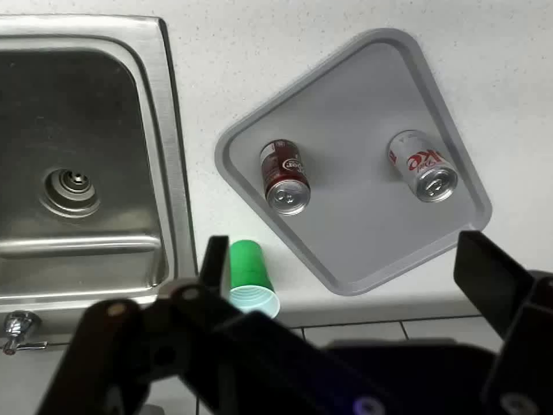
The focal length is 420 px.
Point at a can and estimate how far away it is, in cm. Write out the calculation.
Location: (428, 170)
Endpoints: (404, 180), (439, 152)
Size in the image = √((439 − 404)² + (180 − 152)²) = 45 px
Actual size ≈ 5.4 cm
Distance = focal length × actual size / size in the image = 420 × 5.4 / 45 = 50.4 cm
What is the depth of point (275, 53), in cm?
52.2
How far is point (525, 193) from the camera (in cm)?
69.0
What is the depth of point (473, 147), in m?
0.628
